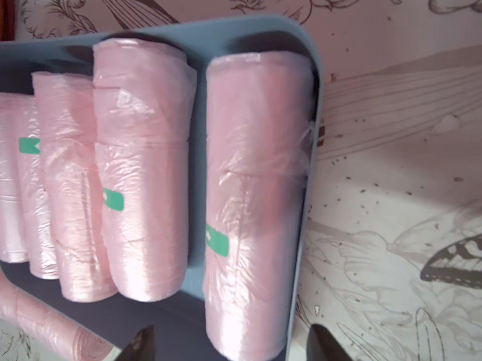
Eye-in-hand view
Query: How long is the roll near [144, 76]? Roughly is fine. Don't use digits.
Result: fourteen centimetres
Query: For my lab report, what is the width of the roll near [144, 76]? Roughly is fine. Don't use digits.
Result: five centimetres
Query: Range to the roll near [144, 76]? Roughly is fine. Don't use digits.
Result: fourteen centimetres
